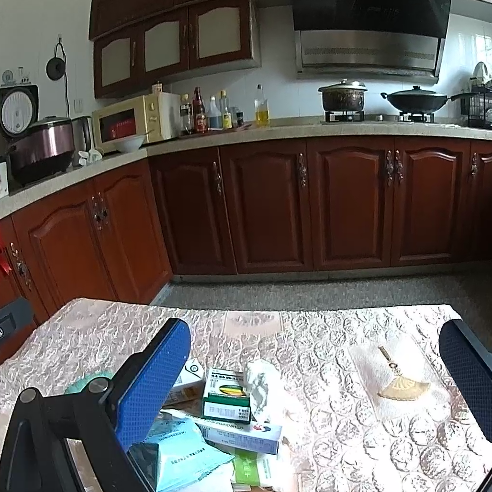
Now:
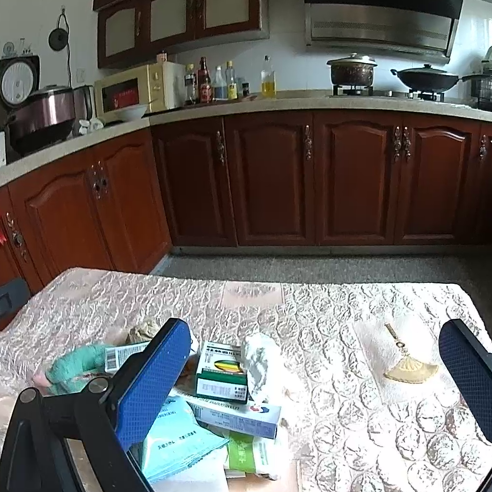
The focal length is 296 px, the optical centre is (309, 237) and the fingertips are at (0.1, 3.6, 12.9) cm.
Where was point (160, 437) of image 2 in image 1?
[172, 453]
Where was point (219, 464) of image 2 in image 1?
[226, 478]
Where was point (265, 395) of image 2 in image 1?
[267, 415]
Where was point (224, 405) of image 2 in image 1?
[229, 425]
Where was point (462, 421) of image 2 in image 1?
[452, 434]
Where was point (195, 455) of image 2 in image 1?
[204, 470]
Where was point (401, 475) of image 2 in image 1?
[395, 485]
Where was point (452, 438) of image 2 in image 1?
[444, 449]
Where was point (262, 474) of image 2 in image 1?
[266, 486]
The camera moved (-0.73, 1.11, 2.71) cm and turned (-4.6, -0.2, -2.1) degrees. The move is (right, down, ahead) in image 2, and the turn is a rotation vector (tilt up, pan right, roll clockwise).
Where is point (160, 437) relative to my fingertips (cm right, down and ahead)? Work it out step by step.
Same point in image 1: (172, 453)
Lens distortion: too large to triangulate
Depth by eye ~ 16.9 cm
Right of the camera ~ -11.6 cm
Down from the camera ~ 15.5 cm
From the fingertips = (right, down, depth) - fingertips = (-11.6, 15.5, 16.9) - (0.1, 3.6, 12.9) = (-11.7, 11.9, 4.0) cm
Is that point where the fingertips would close? no
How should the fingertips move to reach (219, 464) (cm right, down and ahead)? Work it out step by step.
Same point in image 1: (226, 478)
Lens distortion: too large to triangulate
Depth by eye ~ 18.2 cm
Right of the camera ~ -7.4 cm
Down from the camera ~ 18.7 cm
From the fingertips = (right, down, depth) - fingertips = (-7.4, 18.7, 18.2) - (0.1, 3.6, 12.9) = (-7.5, 15.1, 5.3) cm
Is that point where the fingertips would close? no
